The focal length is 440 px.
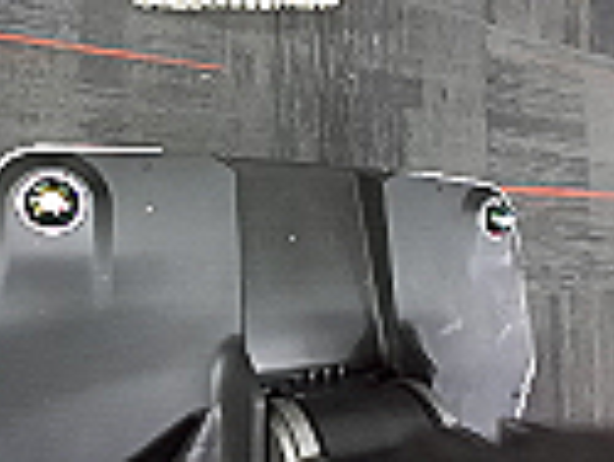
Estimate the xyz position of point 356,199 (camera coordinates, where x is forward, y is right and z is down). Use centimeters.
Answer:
(58.1, 6.3, -4.1)

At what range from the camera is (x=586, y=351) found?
1.18 metres

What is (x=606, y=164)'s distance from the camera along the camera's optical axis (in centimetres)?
125.8

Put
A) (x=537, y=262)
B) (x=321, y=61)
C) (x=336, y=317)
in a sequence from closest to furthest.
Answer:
(x=336, y=317)
(x=321, y=61)
(x=537, y=262)

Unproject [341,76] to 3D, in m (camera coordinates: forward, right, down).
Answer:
(0.865, 0.065, -0.298)

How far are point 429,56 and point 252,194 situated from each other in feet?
2.14

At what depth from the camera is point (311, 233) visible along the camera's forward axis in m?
0.54

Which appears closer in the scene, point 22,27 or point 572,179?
point 22,27

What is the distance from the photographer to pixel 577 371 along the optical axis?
3.800ft

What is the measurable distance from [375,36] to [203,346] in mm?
736

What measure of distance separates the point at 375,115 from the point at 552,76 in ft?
1.87

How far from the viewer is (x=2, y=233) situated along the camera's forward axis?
1.170 feet

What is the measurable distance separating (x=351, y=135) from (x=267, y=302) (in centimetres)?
47.7

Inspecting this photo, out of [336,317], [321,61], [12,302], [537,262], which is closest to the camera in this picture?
[12,302]

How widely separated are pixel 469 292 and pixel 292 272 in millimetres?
247

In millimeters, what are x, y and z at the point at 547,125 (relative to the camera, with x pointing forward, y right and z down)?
(1148, 597, -262)

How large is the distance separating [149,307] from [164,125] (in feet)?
1.26

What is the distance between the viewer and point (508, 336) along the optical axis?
622mm

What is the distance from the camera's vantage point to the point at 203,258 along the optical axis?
0.44 meters

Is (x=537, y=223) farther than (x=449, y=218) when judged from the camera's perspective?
Yes

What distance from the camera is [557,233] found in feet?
3.76

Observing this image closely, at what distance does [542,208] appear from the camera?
1123 millimetres

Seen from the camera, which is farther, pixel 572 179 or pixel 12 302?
pixel 572 179
